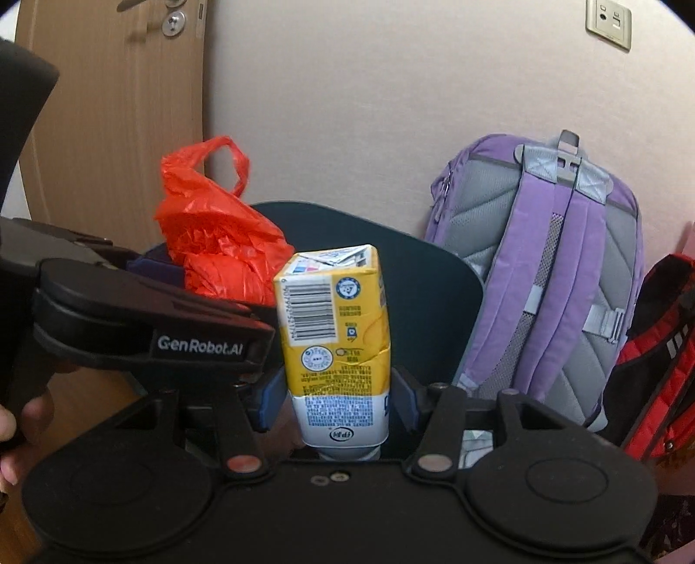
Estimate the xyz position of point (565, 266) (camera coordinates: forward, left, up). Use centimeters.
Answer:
(32.4, -26.8, 3.5)

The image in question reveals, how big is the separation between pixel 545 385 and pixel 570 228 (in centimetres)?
19.4

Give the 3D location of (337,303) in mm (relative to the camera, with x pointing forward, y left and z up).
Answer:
(109, 2, -2)

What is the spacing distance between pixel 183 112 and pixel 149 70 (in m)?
0.130

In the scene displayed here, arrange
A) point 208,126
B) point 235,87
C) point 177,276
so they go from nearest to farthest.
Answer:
point 177,276
point 235,87
point 208,126

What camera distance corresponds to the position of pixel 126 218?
0.630 m

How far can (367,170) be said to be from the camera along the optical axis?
20.85 inches

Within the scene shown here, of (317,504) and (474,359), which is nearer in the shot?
(317,504)

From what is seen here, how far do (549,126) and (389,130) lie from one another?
10.18 inches

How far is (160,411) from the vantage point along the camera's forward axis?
76 mm

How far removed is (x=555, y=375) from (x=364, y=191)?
16.67 inches

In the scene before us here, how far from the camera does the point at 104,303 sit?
6.5cm

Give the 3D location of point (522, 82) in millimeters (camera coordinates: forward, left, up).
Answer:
(344, -262, 314)

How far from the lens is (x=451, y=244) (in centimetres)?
39.9

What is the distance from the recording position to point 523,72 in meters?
0.334

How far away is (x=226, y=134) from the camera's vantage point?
1.919ft

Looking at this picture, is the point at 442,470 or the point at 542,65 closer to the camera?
the point at 442,470

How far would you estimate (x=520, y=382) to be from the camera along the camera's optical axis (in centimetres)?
36.0

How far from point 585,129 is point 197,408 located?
555 mm

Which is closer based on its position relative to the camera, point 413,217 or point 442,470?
point 442,470

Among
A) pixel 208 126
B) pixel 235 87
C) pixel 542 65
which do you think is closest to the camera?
pixel 542 65

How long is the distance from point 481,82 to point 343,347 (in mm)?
472

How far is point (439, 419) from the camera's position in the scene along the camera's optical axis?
0.075 m
